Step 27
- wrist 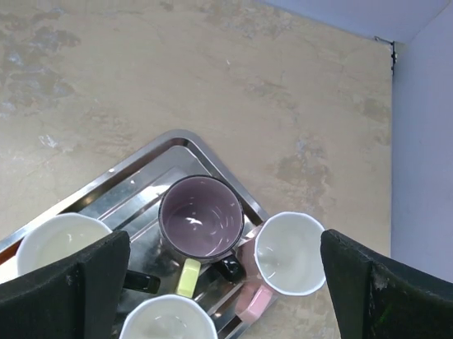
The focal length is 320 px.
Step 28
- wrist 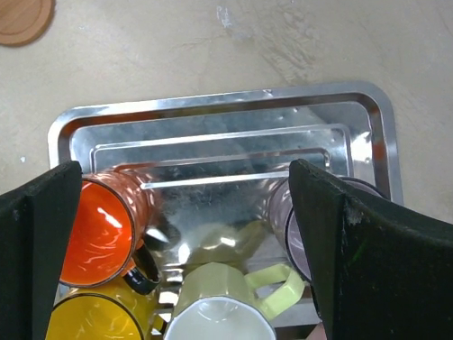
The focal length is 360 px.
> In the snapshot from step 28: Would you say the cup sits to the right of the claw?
Yes
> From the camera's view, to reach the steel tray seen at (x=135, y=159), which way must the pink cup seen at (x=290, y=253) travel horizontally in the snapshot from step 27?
left
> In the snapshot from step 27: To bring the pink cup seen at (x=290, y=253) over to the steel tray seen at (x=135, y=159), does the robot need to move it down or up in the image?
up
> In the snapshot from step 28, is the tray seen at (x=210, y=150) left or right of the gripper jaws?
right
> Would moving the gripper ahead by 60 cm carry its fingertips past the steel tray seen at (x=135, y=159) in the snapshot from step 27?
Yes
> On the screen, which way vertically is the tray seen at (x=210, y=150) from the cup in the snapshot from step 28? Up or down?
up
